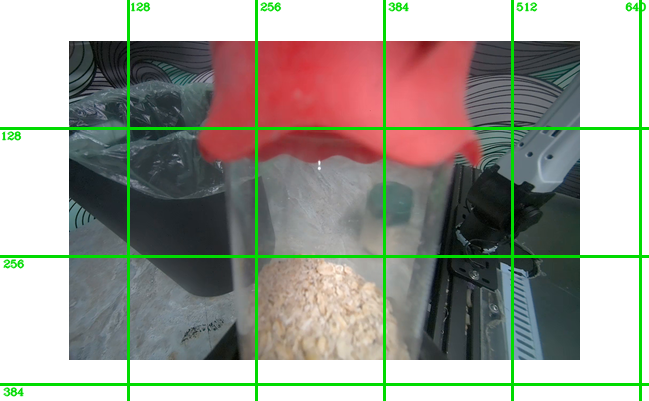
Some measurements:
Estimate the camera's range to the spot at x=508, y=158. That's 269 millimeters.
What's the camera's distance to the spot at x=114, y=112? Its depth is about 233 millimeters.
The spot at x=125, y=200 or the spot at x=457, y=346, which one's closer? the spot at x=125, y=200
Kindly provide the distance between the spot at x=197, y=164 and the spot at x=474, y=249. It's about 454 millimeters.
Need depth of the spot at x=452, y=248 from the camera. It's about 349 millimeters away.
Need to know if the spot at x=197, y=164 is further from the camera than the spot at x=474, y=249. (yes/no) No.
